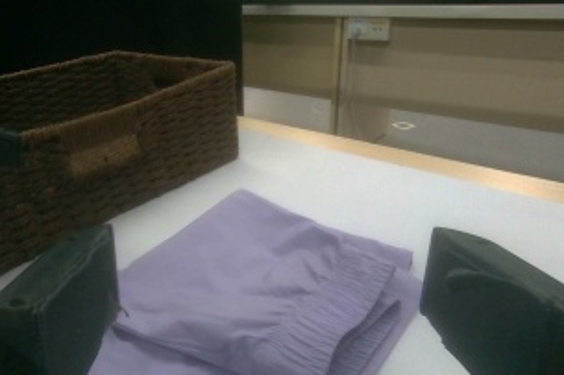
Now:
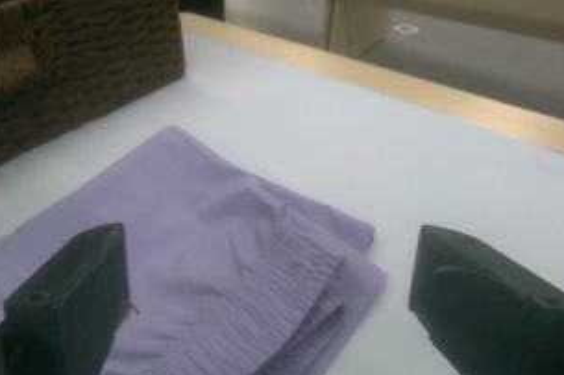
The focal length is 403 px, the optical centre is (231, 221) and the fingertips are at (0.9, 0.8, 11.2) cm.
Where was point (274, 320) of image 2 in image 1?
[351, 307]
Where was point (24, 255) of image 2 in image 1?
[144, 280]
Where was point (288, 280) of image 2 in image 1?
[355, 283]
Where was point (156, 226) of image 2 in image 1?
[243, 256]
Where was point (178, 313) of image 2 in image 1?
[282, 301]
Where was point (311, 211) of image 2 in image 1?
[361, 243]
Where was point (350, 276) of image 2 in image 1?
[399, 284]
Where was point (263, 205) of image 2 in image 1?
[327, 236]
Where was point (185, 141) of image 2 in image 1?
[254, 199]
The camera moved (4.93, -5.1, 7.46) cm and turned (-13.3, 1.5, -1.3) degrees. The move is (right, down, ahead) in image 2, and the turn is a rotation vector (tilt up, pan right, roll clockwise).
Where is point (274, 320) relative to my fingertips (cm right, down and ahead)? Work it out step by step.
Match in image 1: (351, 307)
Lens distortion: small
With the camera's turn undone = (351, 307) rotated by (13.3, -1.5, 1.3) degrees = (336, 214)
Disparity in y = 214 - 320 = -106 px
Pixels from centre = 214 - 221 = -7 px
Depth = (focal length * move down - pixels from centre * move ahead) / disparity = (403 * (-5.1) - (-7) * 7.46) / (-106) = (-2055.3 - (-52.22)) / (-106) = -2003.08 / (-106) = 18.9 cm
Right of the camera = (x - centre x) * depth / focal length = (274 - 231) * 18.9 / 403 = 2.0 cm
Down from the camera = (y - centre y) * depth / focal length = (320 - 221) * 18.9 / 403 = 4.6 cm
From the fingertips = (right, down, depth) - fingertips = (2.0, 4.6, 18.9) - (0.9, 0.8, 11.2) = (1.1, 3.8, 7.7) cm
Would the fingertips close on that exact spot? no
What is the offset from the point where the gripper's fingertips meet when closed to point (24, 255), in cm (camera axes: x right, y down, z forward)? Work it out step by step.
Match in image 1: (144, 280)
Lens distortion: small
With the camera's turn undone = (144, 280) rotated by (13.3, -1.5, 1.3) degrees = (133, 184)
Disparity in x = 133 - 24 = 109 px
Pixels from centre = 133 - 231 = -98 px
Depth = (focal length * move right - pixels from centre * move ahead) / disparity = (403 * 4.93 - (-98) * 7.46) / 109 = (1986.79 - (-731.08)) / 109 = 2717.87 / 109 = 24.9 cm
Right of the camera = (x - centre x) * depth / focal length = (24 - 231) * 24.9 / 403 = -12.8 cm
Down from the camera = (y - centre y) * depth / focal length = (255 - 221) * 24.9 / 403 = 2.1 cm
From the fingertips = (right, down, depth) - fingertips = (-12.8, 2.1, 24.9) - (0.9, 0.8, 11.2) = (-13.7, 1.3, 13.7) cm
Would the fingertips close on that exact spot? no
